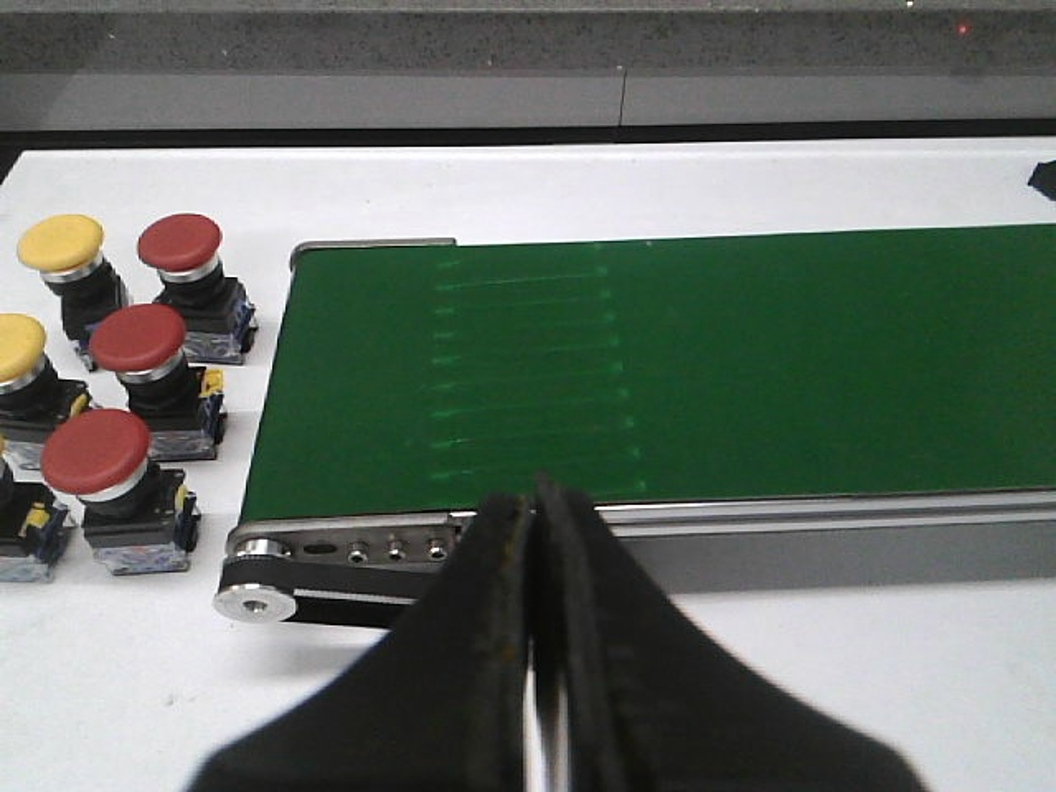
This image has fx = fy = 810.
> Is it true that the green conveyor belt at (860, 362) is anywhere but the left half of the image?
yes
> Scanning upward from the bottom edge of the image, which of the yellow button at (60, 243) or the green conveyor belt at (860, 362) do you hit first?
the green conveyor belt
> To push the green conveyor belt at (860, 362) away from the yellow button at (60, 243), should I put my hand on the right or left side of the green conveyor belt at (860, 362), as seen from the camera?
left
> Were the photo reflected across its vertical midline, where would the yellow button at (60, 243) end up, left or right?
right
